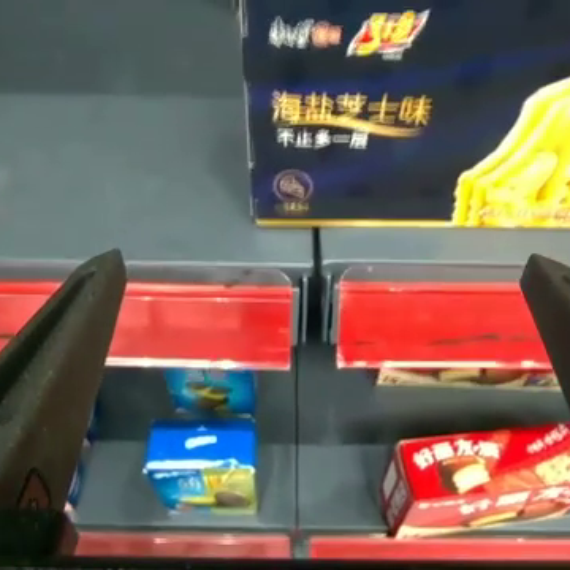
- How wide does the small blue box at (203, 452) measure?
- about 0.096 m
- How far are the red box at (477, 480) and the small blue box at (203, 452) from each other?
- about 0.243 m
- Find the distance between the small blue box at (203, 452) and the camera.
- about 0.452 m
